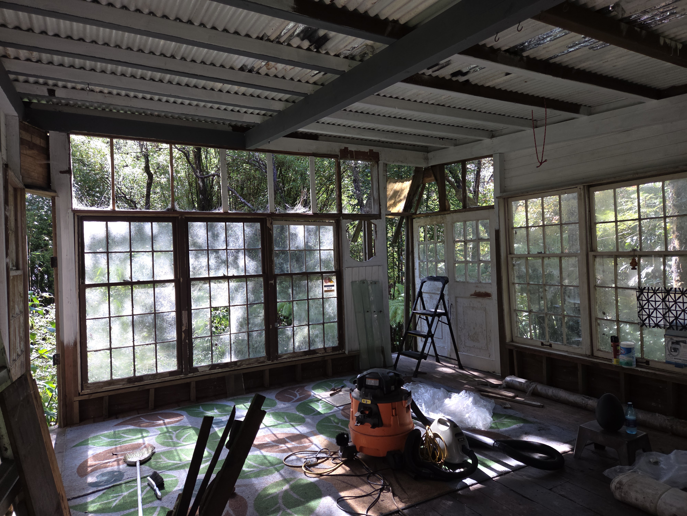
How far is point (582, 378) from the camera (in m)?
4.60
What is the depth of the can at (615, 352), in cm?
416.5
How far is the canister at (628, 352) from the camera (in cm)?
406.7
